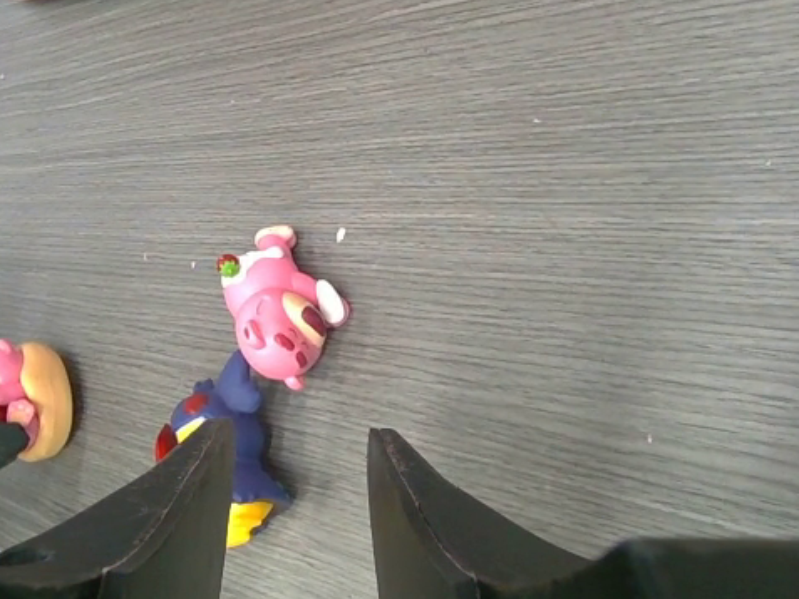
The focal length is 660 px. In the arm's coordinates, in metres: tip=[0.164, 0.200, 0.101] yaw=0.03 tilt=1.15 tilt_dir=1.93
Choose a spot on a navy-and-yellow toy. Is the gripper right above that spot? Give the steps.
Navy-and-yellow toy: at (260, 497)
Where the gripper would land: (457, 453)
Gap right in the picture ~ -0.066 m
Gap up in the picture ~ -0.016 m
Picture right, in the arm's axes = (cos(yaw), sin(yaw)) = (cos(0.03), sin(0.03)) = (1.000, 0.030)
Picture up, in the arm's axes = (-sin(yaw), cos(yaw)) = (-0.030, 1.000)
Move = gap right * picture right + gap up * picture up = -0.066 * (1.000, 0.030) + (-0.016) * (-0.030, 1.000) = (-0.066, -0.018) m
Target = tip + move = (0.164, 0.200) + (-0.066, -0.018) = (0.098, 0.182) m
Distance to move = sqrt((-0.066)**2 + (-0.018)**2) = 0.068 m
Lined up (within 0.02 m)? 0.068 >= 0.02, so no
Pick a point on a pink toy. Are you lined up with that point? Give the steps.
Pink toy: at (285, 310)
Where the gripper would land: (457, 453)
Gap right in the picture ~ -0.052 m
Gap up in the picture ~ 0.051 m
Picture right, in the arm's axes = (cos(yaw), sin(yaw)) = (cos(0.03), sin(0.03)) = (1.000, 0.030)
Picture up, in the arm's axes = (-sin(yaw), cos(yaw)) = (-0.030, 1.000)
Move = gap right * picture right + gap up * picture up = -0.052 * (1.000, 0.030) + 0.051 * (-0.030, 1.000) = (-0.054, 0.049) m
Target = tip + move = (0.164, 0.200) + (-0.054, 0.049) = (0.110, 0.249) m
Distance to move = sqrt((-0.054)**2 + 0.049**2) = 0.073 m
Lined up (within 0.02 m)? 0.073 >= 0.02, so no
